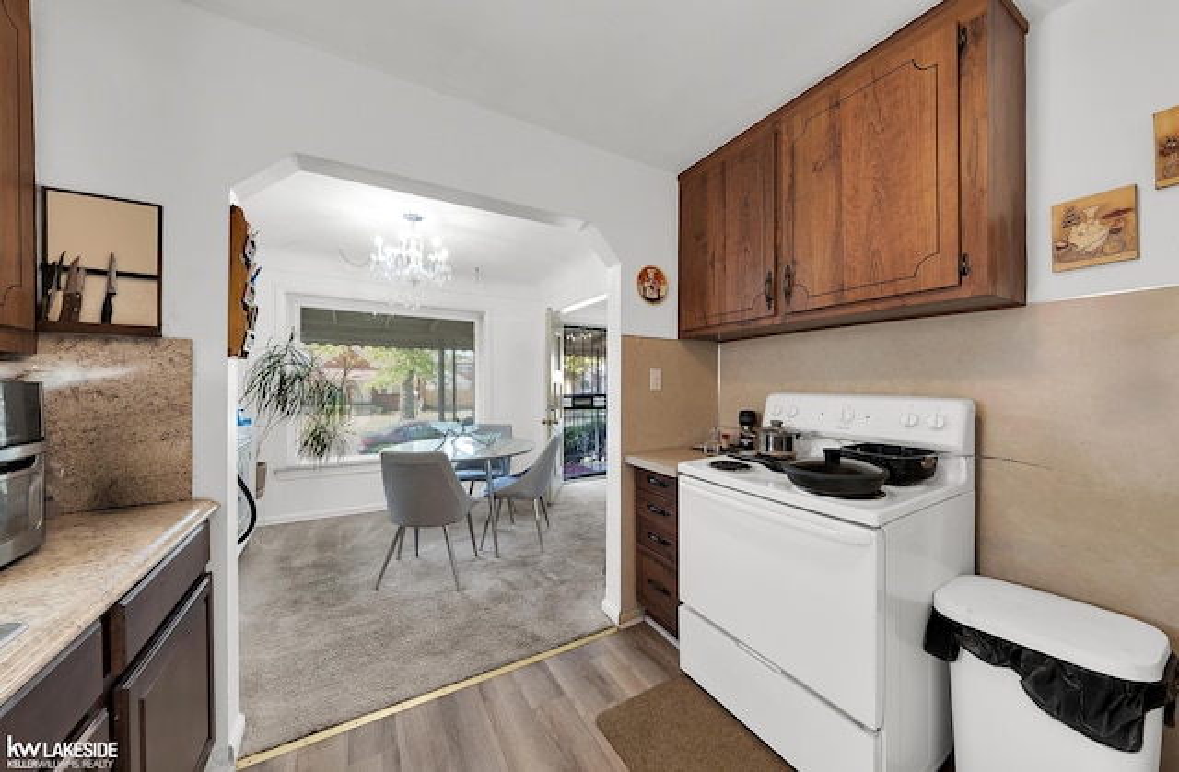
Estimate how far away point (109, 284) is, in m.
1.191
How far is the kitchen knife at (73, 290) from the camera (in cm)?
114.0
